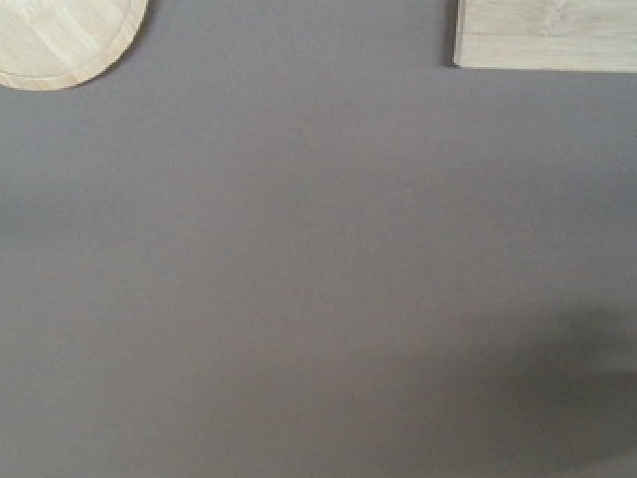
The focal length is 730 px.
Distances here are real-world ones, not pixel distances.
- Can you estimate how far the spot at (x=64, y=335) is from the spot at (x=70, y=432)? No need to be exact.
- 3 inches.
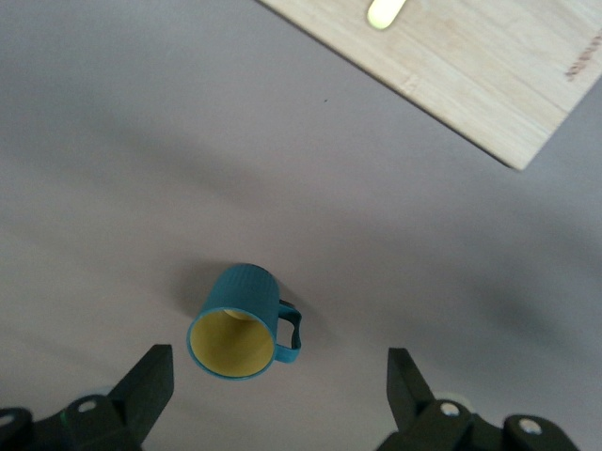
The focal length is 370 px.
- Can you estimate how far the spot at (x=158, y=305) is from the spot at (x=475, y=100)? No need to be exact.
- 16 inches.
